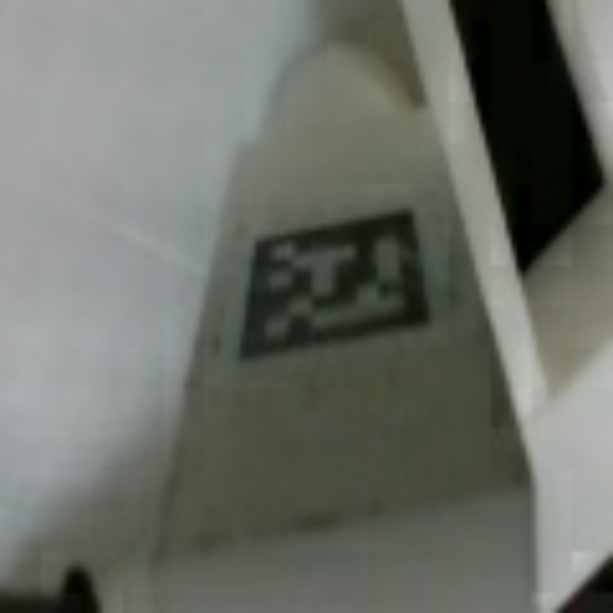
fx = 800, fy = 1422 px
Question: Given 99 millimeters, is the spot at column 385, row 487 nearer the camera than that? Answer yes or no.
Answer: yes

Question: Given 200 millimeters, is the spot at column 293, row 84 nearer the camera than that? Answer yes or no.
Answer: yes

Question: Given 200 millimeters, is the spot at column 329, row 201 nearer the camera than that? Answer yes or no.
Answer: yes

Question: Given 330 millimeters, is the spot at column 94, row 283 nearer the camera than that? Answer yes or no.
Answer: yes

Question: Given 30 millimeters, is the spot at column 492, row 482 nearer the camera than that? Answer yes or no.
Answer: no

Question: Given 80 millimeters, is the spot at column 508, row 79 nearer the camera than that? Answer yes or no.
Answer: no

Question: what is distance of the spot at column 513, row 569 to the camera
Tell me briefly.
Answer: 61 millimeters, roughly.

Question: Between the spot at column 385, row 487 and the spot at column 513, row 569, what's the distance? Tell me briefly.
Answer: Approximately 10 millimeters.

